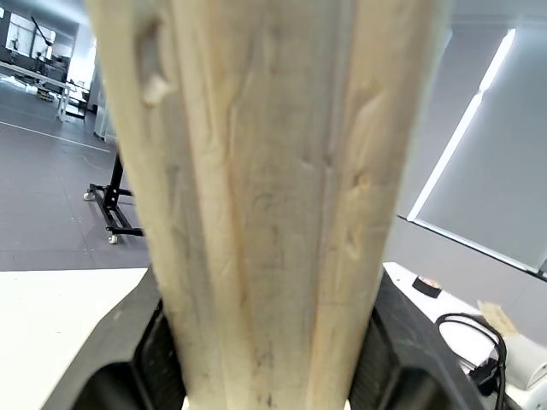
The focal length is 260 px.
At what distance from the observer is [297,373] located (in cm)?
6.4

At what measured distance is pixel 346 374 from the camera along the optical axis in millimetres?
65

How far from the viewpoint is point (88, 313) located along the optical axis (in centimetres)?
34.3

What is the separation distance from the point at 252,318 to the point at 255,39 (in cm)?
5.0

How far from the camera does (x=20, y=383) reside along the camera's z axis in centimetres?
23.8

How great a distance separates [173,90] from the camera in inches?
1.45

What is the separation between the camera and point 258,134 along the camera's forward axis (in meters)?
0.04

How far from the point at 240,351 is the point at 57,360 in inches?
12.94

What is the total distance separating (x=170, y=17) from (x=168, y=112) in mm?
11

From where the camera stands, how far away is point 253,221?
1.81 inches

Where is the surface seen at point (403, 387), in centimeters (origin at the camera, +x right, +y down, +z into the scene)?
(2.6, 3.3, 5.3)

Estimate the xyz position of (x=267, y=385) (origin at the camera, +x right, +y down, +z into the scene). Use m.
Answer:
(-0.002, 0.041, 0.065)

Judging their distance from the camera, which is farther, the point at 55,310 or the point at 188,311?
the point at 55,310

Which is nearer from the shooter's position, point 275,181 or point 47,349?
point 275,181

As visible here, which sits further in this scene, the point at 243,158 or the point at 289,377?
the point at 289,377

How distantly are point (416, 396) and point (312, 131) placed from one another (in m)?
0.06

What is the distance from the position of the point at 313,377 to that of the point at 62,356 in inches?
13.34

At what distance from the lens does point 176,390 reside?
0.213 ft

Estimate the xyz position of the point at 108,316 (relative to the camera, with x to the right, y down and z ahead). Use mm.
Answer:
(-39, 22, 62)

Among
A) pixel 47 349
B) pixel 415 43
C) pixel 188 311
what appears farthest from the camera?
pixel 47 349

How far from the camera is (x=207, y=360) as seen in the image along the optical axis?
6.3 centimetres

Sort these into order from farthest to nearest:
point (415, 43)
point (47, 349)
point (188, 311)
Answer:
point (47, 349) → point (188, 311) → point (415, 43)
